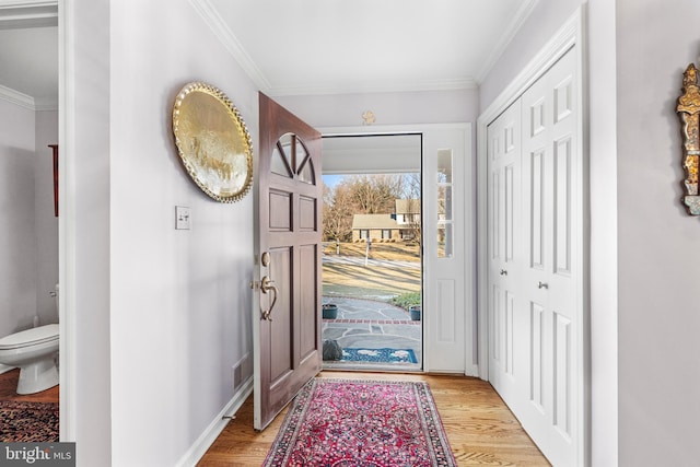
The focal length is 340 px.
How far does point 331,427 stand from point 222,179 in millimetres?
1635

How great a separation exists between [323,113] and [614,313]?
98.9 inches

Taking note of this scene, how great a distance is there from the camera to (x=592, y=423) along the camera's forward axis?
4.57ft

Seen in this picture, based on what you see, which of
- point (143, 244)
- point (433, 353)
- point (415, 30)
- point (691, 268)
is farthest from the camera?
point (433, 353)

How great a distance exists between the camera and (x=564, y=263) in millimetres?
1614

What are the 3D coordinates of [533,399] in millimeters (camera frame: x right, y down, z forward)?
(1061, 963, 1960)

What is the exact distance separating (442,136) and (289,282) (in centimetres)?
175

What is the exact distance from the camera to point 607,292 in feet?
4.18

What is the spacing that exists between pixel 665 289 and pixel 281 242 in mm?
1896

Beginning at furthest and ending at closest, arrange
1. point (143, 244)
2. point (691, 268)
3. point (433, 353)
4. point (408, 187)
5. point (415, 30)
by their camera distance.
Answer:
1. point (408, 187)
2. point (433, 353)
3. point (415, 30)
4. point (143, 244)
5. point (691, 268)

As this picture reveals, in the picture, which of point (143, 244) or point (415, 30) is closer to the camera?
point (143, 244)

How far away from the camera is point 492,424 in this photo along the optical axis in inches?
83.0

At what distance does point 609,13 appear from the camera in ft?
4.02

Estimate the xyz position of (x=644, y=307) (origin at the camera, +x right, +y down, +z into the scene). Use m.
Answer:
(0.99, 0.25, 1.14)

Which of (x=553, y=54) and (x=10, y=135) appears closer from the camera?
(x=553, y=54)

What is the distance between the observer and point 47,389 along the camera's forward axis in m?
2.68

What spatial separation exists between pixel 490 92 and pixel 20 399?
4213mm

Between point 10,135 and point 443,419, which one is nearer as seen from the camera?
point 443,419

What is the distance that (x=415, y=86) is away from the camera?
9.36 feet

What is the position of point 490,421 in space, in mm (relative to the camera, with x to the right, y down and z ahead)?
(891, 1193, 2146)

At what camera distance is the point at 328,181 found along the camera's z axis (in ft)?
19.4

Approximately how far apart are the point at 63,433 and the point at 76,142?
1.04 m

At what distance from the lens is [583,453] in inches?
55.9
